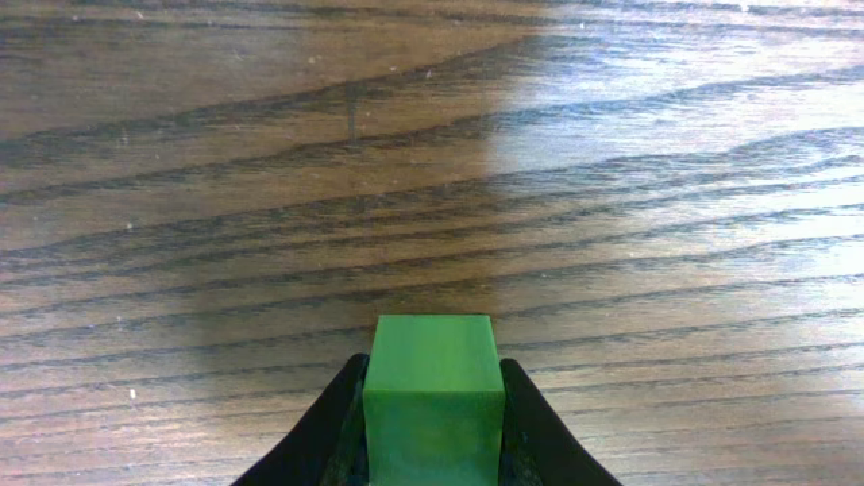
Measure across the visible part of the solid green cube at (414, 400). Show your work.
True size: about 2.5 cm
Edges: (363, 400), (504, 400)
Apparent size = 504 - 363 = 141 px
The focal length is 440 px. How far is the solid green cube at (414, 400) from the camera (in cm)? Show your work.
Distance = focal length * true size / apparent size = 440 * 2.5 / 141 = 7.8 cm
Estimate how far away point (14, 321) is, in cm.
10.1
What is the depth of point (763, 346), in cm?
10.8
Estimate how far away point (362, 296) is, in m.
0.100
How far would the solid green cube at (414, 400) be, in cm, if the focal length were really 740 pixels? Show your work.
Distance = focal length * true size / apparent size = 740 * 2.5 / 141 = 13.1 cm
